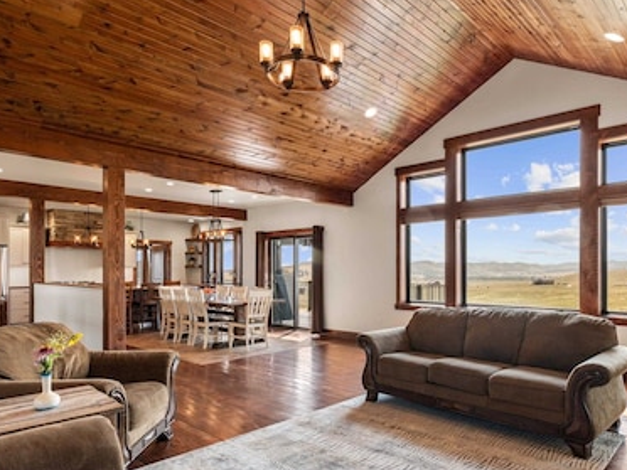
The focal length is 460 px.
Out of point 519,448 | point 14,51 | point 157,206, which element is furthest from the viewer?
point 157,206

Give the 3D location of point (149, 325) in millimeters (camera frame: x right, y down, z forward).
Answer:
(-3368, 1968, 10143)

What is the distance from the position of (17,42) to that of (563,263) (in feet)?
19.9

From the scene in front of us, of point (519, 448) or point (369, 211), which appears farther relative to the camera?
point (369, 211)

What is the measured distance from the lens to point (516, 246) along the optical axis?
6100mm

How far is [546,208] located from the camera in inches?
220

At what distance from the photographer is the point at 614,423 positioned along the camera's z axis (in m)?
3.08

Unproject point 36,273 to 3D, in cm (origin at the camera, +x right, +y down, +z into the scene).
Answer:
(-450, 70, 837)

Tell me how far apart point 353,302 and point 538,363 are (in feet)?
15.9

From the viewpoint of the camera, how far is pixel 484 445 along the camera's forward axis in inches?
118

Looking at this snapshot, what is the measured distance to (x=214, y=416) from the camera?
396 centimetres

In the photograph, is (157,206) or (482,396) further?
(157,206)

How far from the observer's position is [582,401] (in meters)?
2.72

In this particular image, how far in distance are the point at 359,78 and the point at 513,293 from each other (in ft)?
11.5

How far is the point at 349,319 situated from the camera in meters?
8.22

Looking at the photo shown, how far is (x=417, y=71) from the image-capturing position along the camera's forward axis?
5.76 m

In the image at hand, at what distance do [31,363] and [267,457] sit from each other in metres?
1.62

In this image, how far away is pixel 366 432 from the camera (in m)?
3.39

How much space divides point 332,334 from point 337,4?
556 centimetres

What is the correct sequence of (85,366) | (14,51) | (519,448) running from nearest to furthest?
(519,448) → (85,366) → (14,51)

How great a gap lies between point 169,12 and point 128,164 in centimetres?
212

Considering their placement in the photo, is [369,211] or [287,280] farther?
[287,280]

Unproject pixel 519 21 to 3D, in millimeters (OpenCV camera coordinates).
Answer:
(2085, -2127, 4558)
